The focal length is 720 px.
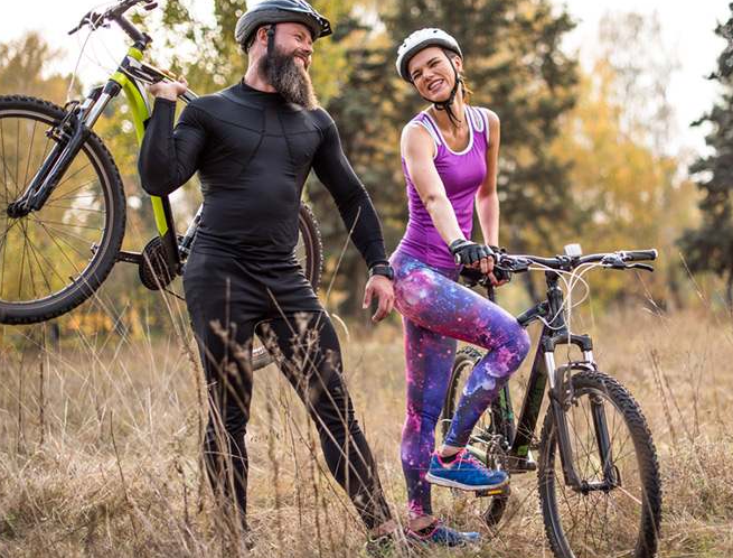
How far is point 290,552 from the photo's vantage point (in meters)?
2.92

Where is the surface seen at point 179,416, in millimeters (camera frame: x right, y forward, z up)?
(-1153, 4493, -845)

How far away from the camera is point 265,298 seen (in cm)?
295

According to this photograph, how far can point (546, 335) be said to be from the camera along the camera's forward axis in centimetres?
298

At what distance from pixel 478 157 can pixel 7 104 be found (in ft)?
6.71

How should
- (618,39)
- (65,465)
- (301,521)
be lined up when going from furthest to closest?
(618,39) → (65,465) → (301,521)

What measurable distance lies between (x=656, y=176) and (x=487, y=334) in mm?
22491

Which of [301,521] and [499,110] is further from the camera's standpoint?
[499,110]

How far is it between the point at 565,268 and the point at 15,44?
9.62m

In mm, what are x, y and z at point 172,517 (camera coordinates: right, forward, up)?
(-770, 2906, -946)

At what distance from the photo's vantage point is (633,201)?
23.0 metres

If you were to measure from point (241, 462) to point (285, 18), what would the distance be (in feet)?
6.10

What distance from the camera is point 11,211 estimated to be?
3.05 meters

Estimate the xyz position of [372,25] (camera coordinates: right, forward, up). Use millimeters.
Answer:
(121, 15405, 5451)

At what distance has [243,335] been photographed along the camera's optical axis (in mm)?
2925

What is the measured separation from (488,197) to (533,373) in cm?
101

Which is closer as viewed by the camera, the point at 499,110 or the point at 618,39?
the point at 499,110

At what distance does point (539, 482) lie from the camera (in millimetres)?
2941

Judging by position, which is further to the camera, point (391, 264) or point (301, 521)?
point (391, 264)

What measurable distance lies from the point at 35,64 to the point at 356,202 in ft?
25.8

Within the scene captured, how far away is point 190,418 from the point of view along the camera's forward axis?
4.45 m

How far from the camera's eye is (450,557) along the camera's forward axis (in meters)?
2.97

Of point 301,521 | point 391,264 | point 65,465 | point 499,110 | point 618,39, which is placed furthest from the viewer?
point 618,39
